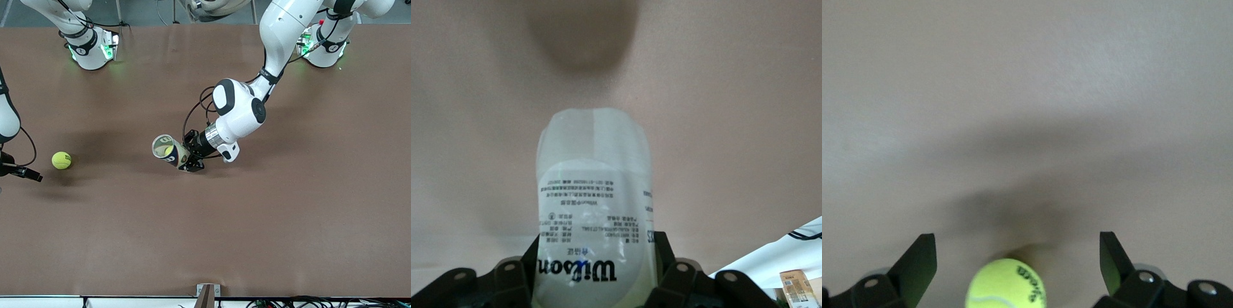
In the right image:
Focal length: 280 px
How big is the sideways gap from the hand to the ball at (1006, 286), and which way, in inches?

left by 0.5 inches

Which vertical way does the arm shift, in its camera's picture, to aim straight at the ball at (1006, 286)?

down

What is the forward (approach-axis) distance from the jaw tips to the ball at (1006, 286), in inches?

about 2.1 inches

